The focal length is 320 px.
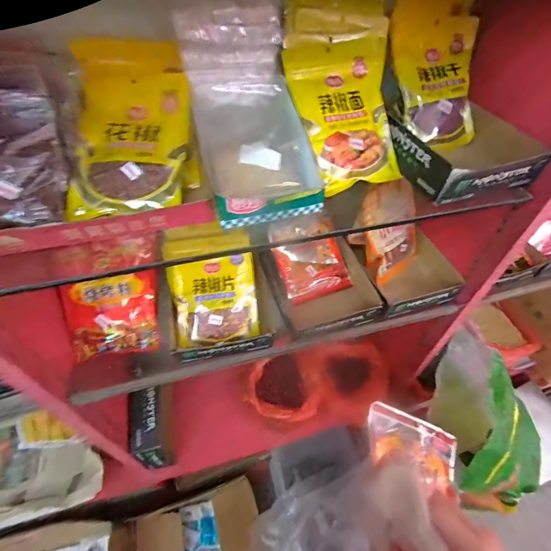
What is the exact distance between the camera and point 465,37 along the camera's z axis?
1.682ft

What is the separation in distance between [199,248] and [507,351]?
3.533 feet

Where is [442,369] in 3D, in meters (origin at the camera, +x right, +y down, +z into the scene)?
(0.459, 0.260, 0.890)

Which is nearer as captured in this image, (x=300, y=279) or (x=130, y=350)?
(x=130, y=350)

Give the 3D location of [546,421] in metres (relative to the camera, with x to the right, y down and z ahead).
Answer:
(1.078, 0.581, 1.288)

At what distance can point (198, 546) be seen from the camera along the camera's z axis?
1.039 metres

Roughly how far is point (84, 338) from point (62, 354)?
48 mm

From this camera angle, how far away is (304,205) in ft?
1.371

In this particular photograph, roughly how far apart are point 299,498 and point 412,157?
89.2cm

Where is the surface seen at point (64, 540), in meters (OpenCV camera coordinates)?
(-0.701, 0.882, 1.074)

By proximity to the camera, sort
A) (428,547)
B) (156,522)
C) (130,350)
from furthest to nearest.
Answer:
(156,522), (130,350), (428,547)

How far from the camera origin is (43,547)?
1.009 meters

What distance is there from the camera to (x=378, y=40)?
48.2 centimetres

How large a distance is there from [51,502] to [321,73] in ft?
3.647

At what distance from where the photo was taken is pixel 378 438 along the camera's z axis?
41.7 centimetres

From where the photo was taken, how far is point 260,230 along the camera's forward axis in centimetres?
65.4

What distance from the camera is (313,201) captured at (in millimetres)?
416

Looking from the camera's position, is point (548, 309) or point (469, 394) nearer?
point (469, 394)

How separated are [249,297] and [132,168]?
29.7 centimetres

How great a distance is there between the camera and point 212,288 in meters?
0.593

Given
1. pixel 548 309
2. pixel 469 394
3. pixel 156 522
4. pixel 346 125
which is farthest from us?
pixel 156 522

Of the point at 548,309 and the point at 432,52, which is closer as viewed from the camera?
the point at 432,52

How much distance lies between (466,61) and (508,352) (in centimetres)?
95.2
